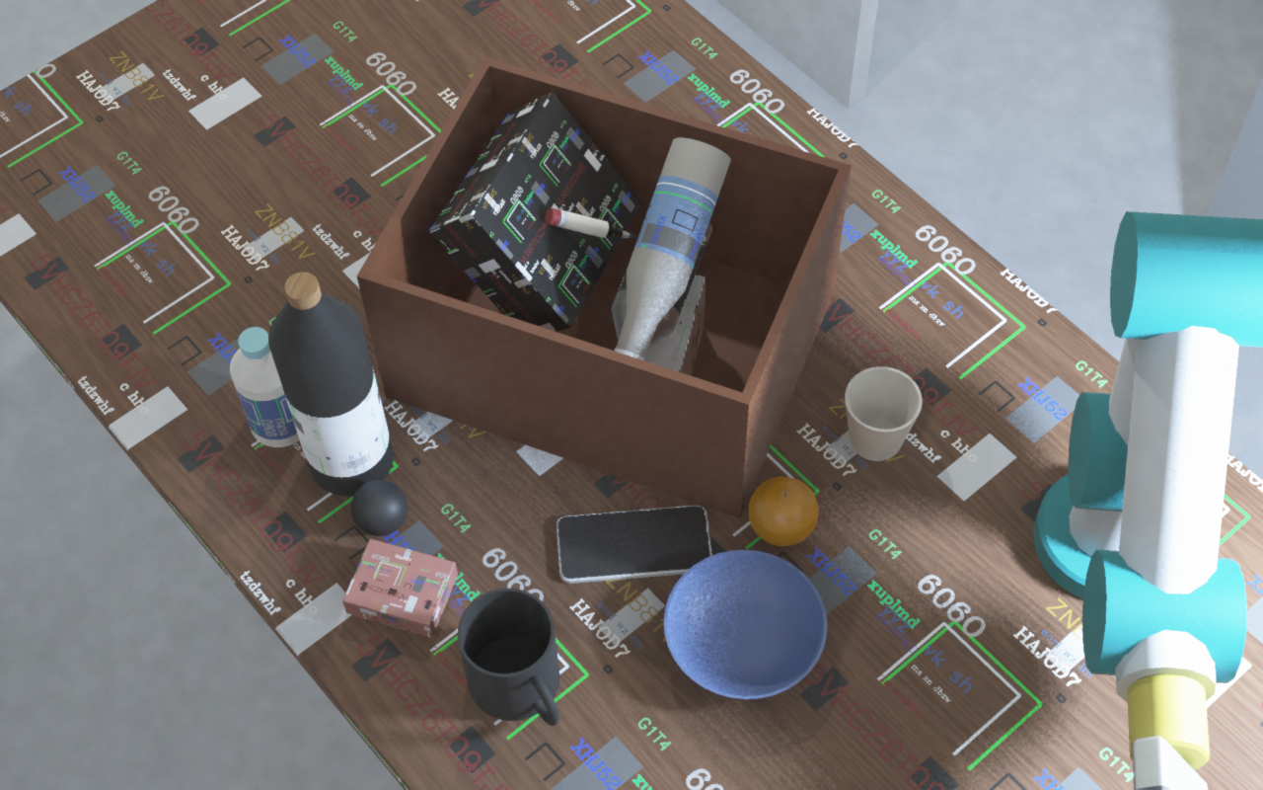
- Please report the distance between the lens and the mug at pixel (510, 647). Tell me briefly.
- 1.80 meters, roughly.
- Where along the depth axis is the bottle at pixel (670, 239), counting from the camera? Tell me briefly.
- Somewhere near 1.77 meters.
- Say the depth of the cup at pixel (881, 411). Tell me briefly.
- It's about 1.92 meters away.
